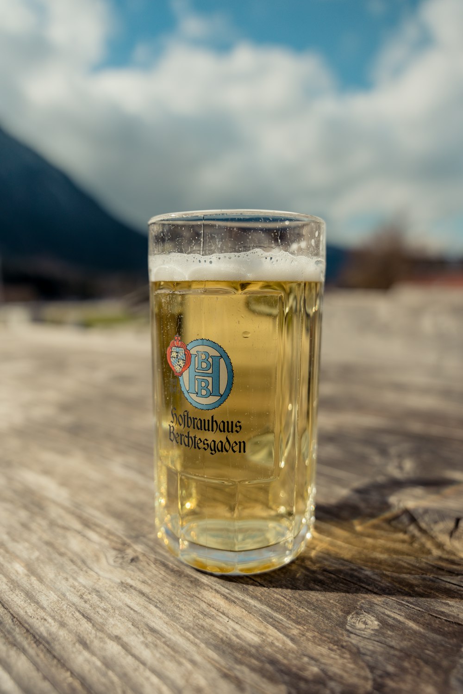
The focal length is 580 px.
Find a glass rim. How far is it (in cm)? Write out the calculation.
Position in the image: (235, 216)
Edges: (152, 217), (324, 220)
Apparent size = sqrt((324 - 152)**2 + (220 - 217)**2) = 172 px
Actual size ~ 7.5 cm
Depth = focal length * actual size / apparent size = 580 * 7.5 / 172 = 25.3 cm
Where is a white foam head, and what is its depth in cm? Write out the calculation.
Position in the image: (236, 266)
Edges: (149, 266), (324, 266)
Apparent size = 324 - 149 = 175 px
Actual size ~ 7.7 cm
Depth = focal length * actual size / apparent size = 580 * 7.7 / 175 = 25.5 cm
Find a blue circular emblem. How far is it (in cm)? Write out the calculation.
Position in the image: (207, 374)
Edges: (206, 409), (208, 340)
Apparent size = sqrt((208 - 206)**2 + (409 - 340)**2) = 69 px
Actual size ~ 2.9 cm
Depth = focal length * actual size / apparent size = 580 * 2.9 / 69 = 24.4 cm
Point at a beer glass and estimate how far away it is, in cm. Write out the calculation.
Position in the image: (235, 384)
Edges: (235, 212), (235, 573)
Apparent size = 573 - 212 = 361 px
Actual size ~ 16.1 cm
Depth = focal length * actual size / apparent size = 580 * 16.1 / 361 = 25.9 cm
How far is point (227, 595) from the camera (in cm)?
23.7
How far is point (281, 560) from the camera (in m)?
0.257
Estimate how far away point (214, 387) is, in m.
0.247
